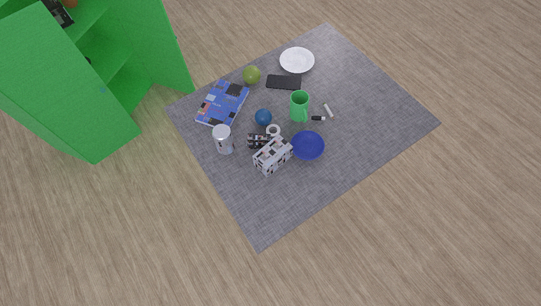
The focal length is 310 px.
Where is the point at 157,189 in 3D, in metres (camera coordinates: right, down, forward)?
(-0.672, 0.214, 1.828)

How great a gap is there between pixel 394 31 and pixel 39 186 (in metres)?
2.65

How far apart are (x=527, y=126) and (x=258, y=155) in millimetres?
1900

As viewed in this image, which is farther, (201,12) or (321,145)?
(201,12)

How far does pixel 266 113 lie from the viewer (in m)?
1.16

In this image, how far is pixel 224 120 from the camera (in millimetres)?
1195

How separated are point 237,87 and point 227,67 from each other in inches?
41.45

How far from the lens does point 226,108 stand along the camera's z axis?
122.1 centimetres

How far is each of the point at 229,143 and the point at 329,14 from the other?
1862 millimetres

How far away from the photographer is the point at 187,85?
2057mm

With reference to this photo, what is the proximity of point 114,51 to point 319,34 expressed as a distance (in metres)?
1.28

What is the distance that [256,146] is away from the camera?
3.732ft

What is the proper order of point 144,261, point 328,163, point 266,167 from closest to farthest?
point 266,167 < point 328,163 < point 144,261

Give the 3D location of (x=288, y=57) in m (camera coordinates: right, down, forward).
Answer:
(0.077, -0.423, 1.359)

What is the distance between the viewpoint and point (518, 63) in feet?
7.18

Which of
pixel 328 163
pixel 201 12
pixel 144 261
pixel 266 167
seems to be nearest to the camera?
pixel 266 167

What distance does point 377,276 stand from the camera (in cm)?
157.6

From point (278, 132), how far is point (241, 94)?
9.21 inches

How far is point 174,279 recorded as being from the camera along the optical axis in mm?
1597

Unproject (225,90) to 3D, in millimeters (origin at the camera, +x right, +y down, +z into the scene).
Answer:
(-184, -255, 1262)

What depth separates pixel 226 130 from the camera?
1.06m

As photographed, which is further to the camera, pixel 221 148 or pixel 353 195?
pixel 353 195

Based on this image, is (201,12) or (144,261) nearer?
(144,261)
